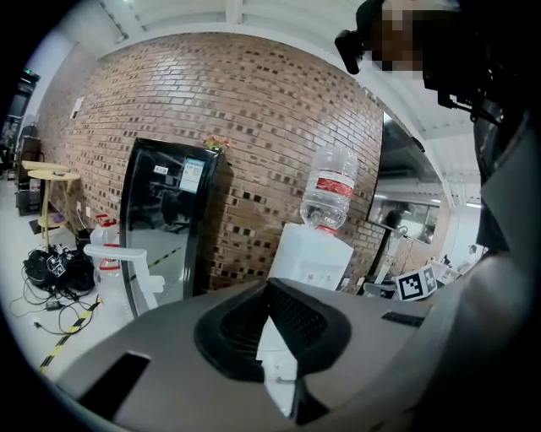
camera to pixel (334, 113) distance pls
about 86.3 cm
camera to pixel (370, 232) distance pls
about 108.5 cm
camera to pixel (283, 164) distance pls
about 85.4 cm
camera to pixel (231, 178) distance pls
about 74.9 cm
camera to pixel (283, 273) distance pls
about 59.9 cm
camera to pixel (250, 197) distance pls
about 84.8 cm
